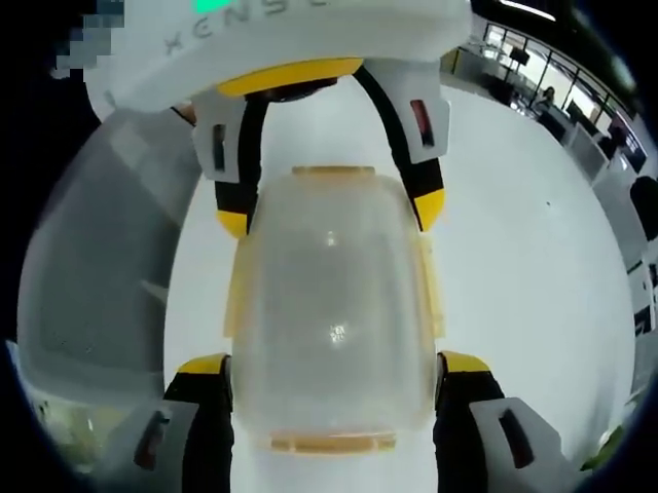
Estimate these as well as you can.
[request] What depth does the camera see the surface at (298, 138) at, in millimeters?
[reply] That's 293 mm.
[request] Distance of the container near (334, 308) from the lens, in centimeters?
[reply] Roughly 14.3 cm.
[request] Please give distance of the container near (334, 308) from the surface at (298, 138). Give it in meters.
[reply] They're about 0.265 m apart.
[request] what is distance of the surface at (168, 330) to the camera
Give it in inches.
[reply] Close to 6.6 in.
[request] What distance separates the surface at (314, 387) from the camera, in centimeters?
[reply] That's 12.0 cm.
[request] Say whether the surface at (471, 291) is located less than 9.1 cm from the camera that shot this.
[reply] No.
